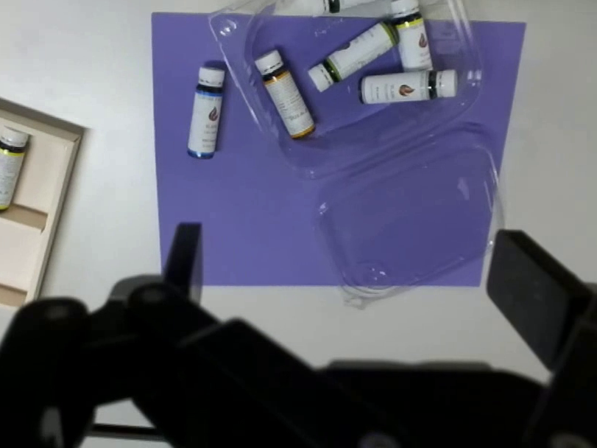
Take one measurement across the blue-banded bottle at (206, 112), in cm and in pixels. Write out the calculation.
True size: about 8.3 cm
Edges: (200, 157), (213, 62)
Size in pixels = sqrt((213 - 200)^2 + (157 - 62)^2) = 96 px
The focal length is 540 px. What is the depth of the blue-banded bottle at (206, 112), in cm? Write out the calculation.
Depth = focal length * true size / size in pixels = 540 * 8.3 / 96 = 46.7 cm
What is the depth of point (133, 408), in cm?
58.8
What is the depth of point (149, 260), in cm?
53.3
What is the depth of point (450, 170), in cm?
51.2
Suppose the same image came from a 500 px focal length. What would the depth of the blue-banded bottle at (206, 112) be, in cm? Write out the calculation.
Depth = focal length * true size / size in pixels = 500 * 8.3 / 96 = 43.2 cm
